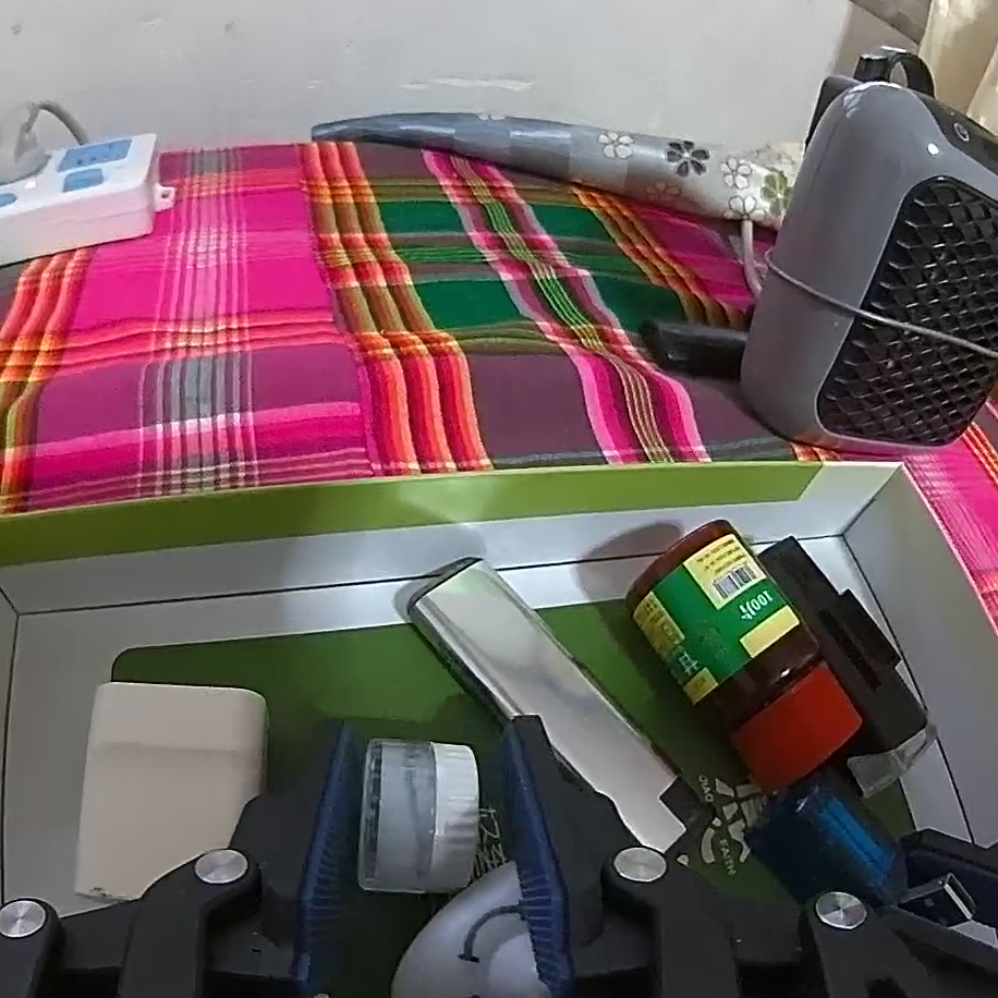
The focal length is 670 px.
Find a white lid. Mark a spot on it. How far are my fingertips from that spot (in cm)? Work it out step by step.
Where the fingertips would meet: at (419, 739), depth ~ 13.1 cm
White lid: at (417, 813), depth ~ 10.3 cm
Forward = object depth - fingertip depth = 10.3 - 13.1 = -2.8 cm
Right of the fingertips ~ 0.0 cm
Down from the fingertips ~ 0.5 cm
Distance = sqrt(forward**2 + right**2 + down**2) = sqrt((-2.8)**2 + 0.0**2 + 0.5**2) = 2.8 cm
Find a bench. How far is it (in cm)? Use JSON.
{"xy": [227, 348], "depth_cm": 20.0}
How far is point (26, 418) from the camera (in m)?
0.170
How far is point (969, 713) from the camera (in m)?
0.135
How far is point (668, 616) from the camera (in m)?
0.135
